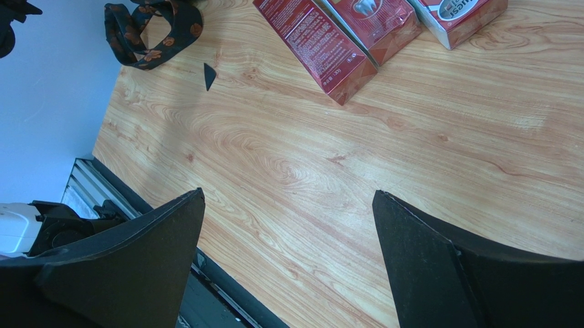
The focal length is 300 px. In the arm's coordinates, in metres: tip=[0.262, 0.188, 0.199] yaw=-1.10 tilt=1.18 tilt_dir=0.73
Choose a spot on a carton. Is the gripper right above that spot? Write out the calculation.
Carton: pixel (339, 66)
Where the gripper would land: (385, 212)
Gap right in the picture: about -0.023 m
Gap up in the picture: about 0.151 m
Picture right, in the arm's axes = (cos(yaw), sin(yaw)) = (cos(-1.10), sin(-1.10)) = (0.454, -0.891)
Picture up, in the arm's axes = (-sin(yaw), cos(yaw)) = (0.891, 0.454)
Move = gap right * picture right + gap up * picture up = -0.023 * (0.454, -0.891) + 0.151 * (0.891, 0.454) = (0.124, 0.089) m
Goal = tip + move = (0.262, 0.188) + (0.124, 0.089) = (0.386, 0.277) m
Distance to move = sqrt(0.124^2 + 0.089^2) = 0.153 m
Lined up (within 0.02 m)? 0.153 >= 0.02, so no
